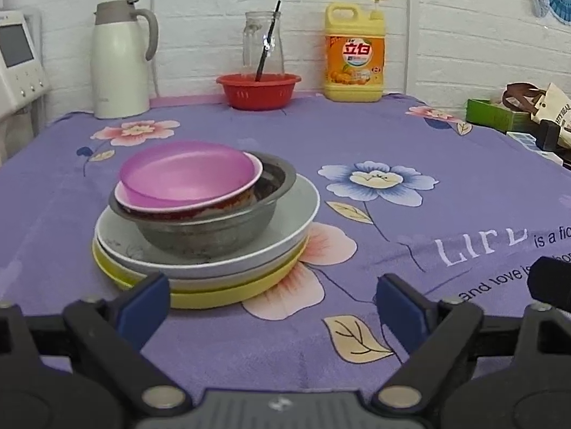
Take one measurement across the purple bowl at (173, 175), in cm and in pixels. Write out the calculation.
Actual size ~ 10.3 cm
Edge pixels: (121, 182), (255, 167)
Apparent size = sqrt((255 - 121)**2 + (182 - 167)**2) = 135 px
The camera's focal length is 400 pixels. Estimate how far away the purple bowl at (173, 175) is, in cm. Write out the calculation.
Depth = focal length * actual size / apparent size = 400 * 10.3 / 135 = 30.5 cm
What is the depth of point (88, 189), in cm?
45.2
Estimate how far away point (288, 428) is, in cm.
5.3
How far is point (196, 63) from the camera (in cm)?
94.4
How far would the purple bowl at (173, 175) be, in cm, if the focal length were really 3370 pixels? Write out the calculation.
Depth = focal length * actual size / apparent size = 3370 * 10.3 / 135 = 257.1 cm
